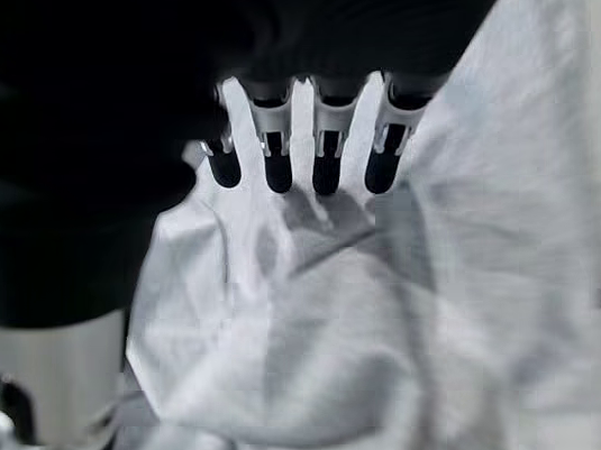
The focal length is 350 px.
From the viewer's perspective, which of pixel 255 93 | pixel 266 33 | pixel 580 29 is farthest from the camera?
pixel 580 29

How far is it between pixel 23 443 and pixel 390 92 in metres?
0.178

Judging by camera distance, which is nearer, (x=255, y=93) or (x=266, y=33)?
(x=266, y=33)

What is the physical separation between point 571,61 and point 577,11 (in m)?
0.042

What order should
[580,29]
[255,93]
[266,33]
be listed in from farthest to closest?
1. [580,29]
2. [255,93]
3. [266,33]

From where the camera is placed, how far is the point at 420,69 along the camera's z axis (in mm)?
117

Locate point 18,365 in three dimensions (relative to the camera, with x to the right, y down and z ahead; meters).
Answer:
(-0.062, 0.031, 0.074)

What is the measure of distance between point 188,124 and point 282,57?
46mm

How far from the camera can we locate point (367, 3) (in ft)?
0.288

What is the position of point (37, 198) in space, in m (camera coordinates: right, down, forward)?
(-0.044, -0.005, 0.059)

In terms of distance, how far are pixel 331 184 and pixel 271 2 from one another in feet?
0.430

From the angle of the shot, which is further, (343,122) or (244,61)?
(343,122)

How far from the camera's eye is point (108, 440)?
4.64 inches

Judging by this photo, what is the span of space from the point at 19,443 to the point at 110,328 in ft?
0.175

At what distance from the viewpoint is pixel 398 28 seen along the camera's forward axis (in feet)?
0.318

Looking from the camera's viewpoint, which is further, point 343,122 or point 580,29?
point 580,29

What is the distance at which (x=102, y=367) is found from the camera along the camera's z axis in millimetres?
100

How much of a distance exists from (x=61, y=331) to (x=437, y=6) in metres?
0.117

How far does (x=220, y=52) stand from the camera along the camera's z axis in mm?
73

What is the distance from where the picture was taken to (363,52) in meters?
0.104

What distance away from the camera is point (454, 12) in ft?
0.317

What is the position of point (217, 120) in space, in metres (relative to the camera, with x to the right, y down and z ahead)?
(-0.017, -0.021, 0.073)

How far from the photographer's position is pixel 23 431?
0.098 m
